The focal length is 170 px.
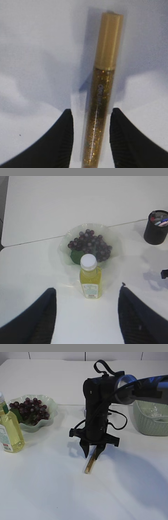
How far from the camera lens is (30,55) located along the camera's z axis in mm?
119

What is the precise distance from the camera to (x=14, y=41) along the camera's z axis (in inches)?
4.55

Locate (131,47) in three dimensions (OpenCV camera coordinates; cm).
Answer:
(3.1, -2.4, 11.0)

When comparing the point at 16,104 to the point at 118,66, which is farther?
the point at 16,104

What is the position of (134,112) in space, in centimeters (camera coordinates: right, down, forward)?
(3.9, 2.2, 13.2)

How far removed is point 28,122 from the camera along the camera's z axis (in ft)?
0.48

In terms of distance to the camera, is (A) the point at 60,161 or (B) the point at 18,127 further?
(B) the point at 18,127

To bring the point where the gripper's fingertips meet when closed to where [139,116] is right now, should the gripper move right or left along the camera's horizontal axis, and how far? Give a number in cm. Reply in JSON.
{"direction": "right", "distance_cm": 3.9}

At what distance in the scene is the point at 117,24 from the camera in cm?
9.8

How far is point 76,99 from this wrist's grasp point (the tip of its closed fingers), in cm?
1.7

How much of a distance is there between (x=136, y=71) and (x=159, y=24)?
0.03m

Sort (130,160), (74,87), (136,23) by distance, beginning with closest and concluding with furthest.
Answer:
(130,160) → (136,23) → (74,87)

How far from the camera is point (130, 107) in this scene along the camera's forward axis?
0.13m

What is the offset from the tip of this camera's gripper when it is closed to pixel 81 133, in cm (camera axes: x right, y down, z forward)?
(-0.6, 2.1, 2.4)

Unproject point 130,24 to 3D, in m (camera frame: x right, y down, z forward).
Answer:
(0.028, -0.036, 0.103)

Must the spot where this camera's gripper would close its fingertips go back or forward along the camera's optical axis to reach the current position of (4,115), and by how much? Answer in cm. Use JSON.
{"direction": "forward", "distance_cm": 2.3}

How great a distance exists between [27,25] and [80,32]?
3.4cm

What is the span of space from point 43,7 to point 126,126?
0.277ft

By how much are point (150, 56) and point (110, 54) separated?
0.091 ft

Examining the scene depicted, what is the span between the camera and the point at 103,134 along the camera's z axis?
14.5 centimetres

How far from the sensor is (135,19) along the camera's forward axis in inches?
3.99

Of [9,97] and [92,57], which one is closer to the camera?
[92,57]

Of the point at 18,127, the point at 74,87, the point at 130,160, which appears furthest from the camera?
the point at 18,127

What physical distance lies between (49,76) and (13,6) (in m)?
0.05

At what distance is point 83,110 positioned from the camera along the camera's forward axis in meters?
0.14

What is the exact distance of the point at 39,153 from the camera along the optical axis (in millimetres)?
71

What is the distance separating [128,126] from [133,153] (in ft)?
0.08
